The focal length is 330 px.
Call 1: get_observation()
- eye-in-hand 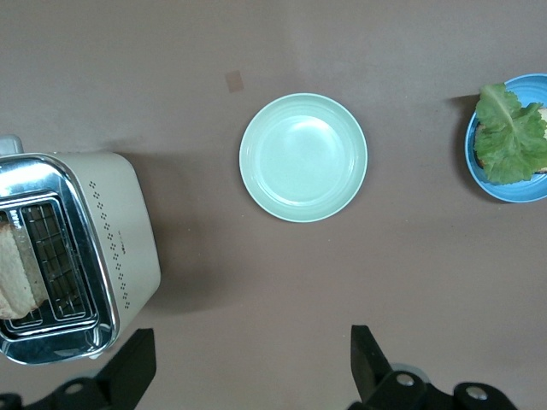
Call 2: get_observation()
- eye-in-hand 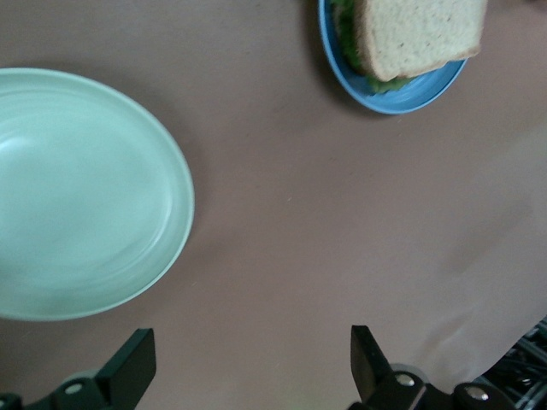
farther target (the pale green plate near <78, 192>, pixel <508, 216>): pixel <508, 216>
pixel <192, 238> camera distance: 32.8 cm
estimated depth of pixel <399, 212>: 43.1 cm
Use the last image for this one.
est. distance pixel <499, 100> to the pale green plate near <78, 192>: 50.4 cm
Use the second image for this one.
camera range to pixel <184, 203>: 29.4 cm
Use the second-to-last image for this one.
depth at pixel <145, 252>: 49.5 cm
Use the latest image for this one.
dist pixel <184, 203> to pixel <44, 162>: 10.9 cm
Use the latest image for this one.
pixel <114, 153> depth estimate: 26.6 cm
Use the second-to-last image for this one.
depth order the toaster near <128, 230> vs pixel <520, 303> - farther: pixel <520, 303>
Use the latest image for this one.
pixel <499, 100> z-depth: 43.5 cm
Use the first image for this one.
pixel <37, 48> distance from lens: 50.1 cm
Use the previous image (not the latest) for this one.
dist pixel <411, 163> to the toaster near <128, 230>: 44.6 cm
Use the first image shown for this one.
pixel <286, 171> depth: 53.2 cm
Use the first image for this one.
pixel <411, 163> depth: 54.1 cm
